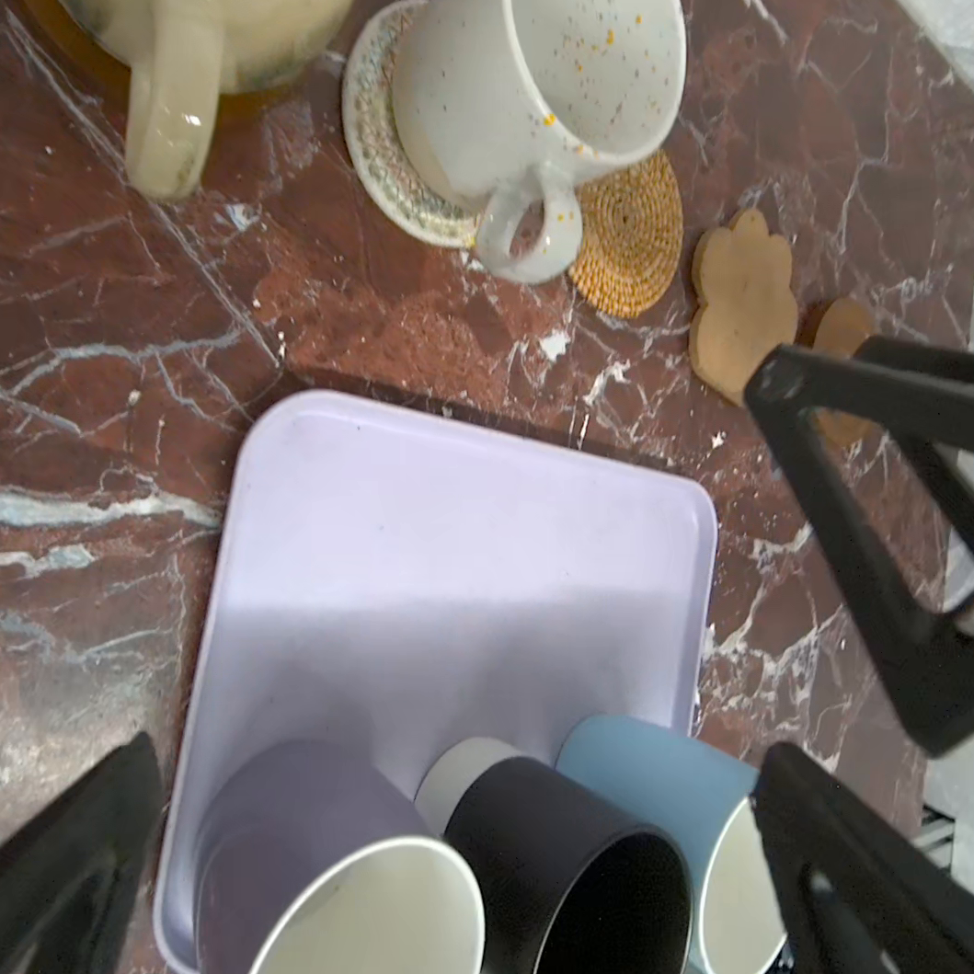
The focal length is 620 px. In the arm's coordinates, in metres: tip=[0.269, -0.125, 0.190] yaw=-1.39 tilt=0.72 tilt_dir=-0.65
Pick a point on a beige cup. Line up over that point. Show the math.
Beige cup: at (215, 17)
Spot straight below the gripper: (198, 562)
Gap right in the picture ≈ -0.013 m, after correcting for the viewing angle (in raw pixels, the point is right of the landing spot)
Gap up in the picture ≈ 0.151 m
Picture right, in the arm's axes = (cos(yaw), sin(yaw)) = (cos(-1.39), sin(-1.39)) = (0.180, -0.984)
Picture up, in the arm's axes = (-sin(yaw), cos(yaw)) = (0.984, 0.180)
Move = gap right × picture right + gap up × picture up = -0.013 × (0.180, -0.984) + 0.151 × (0.984, 0.180) = (0.146, 0.040) m
New position = tip + move = (0.269, -0.125) + (0.146, 0.040) = (0.415, -0.085) m
Length of the move = √(0.146² + 0.040²) = 0.151 m
Lined up already (within 0.02 m)? 0.151 ≥ 0.02, so no
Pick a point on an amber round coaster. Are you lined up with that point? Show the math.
Amber round coaster: at (633, 211)
Spot straight below the gripper: (198, 562)
Gap right in the picture ≈ 0.241 m
Gap up in the picture ≈ 0.167 m
Picture right, in the arm's axes = (cos(yaw), sin(yaw)) = (cos(-1.39), sin(-1.39)) = (0.180, -0.984)
Picture up, in the arm's axes = (-sin(yaw), cos(yaw)) = (0.984, 0.180)
Move = gap right × picture right + gap up × picture up = 0.241 × (0.180, -0.984) + 0.167 × (0.984, 0.180) = (0.208, -0.207) m
New position = tip + move = (0.269, -0.125) + (0.208, -0.207) = (0.477, -0.332) m
Length of the move = √(0.208² + (-0.207)²) = 0.293 m
Lined up (within 0.02 m)? 0.293 ≥ 0.02, so no
